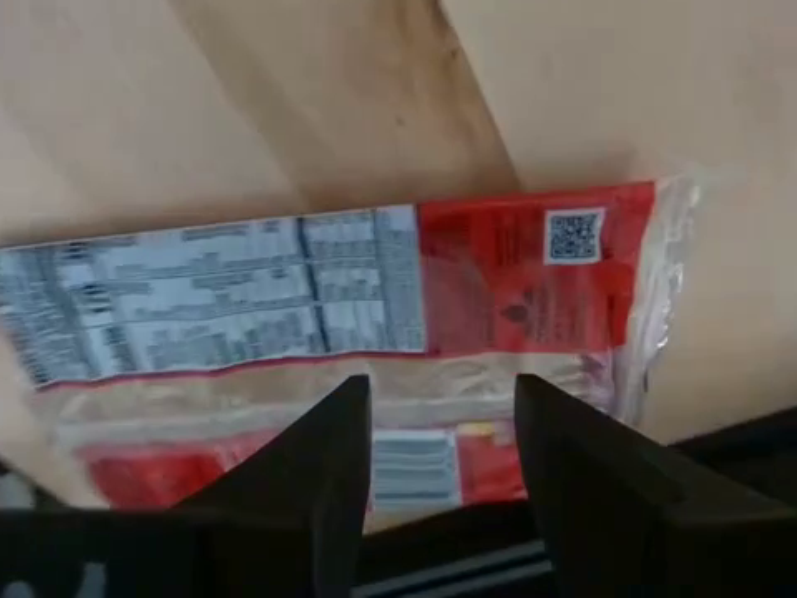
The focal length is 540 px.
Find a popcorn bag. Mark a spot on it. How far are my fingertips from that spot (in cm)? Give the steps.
Where the fingertips would meet: pixel (450, 393), depth ≈ 10.9 cm
Popcorn bag: pixel (186, 331), depth ≈ 13.2 cm
Forward = object depth - fingertip depth = 13.2 - 10.9 = 2.3 cm
Right of the fingertips ≈ -6.2 cm
Down from the fingertips ≈ -1.1 cm
Distance = sqrt(forward^2 + right^2 + down^2) = sqrt(2.3^2 + (-6.2)^2 + (-1.1)^2) = 6.7 cm
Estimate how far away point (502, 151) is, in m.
0.12
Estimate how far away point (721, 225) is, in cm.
12.5
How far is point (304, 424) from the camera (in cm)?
8.1
